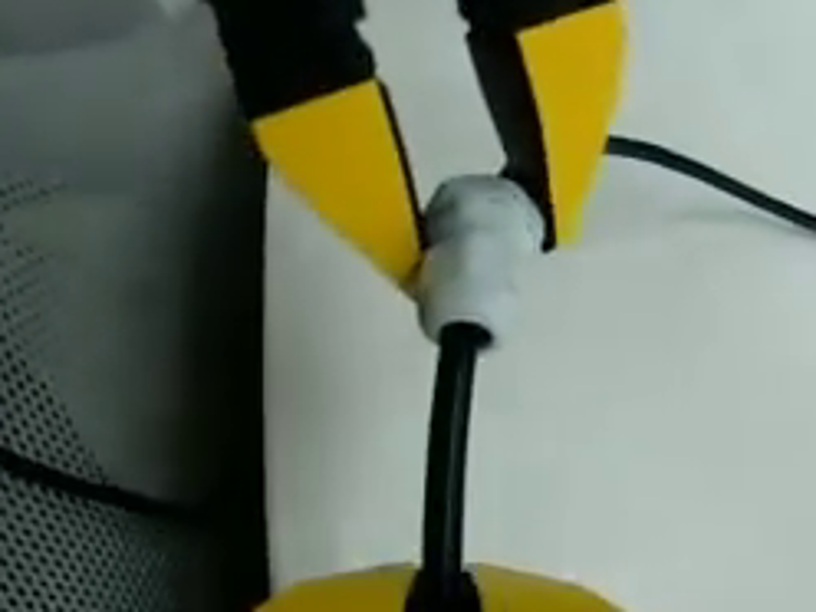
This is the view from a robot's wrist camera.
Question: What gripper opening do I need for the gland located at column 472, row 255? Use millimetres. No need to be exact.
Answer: Around 18 millimeters.

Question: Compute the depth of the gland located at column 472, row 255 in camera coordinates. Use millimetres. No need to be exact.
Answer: Around 117 millimeters.

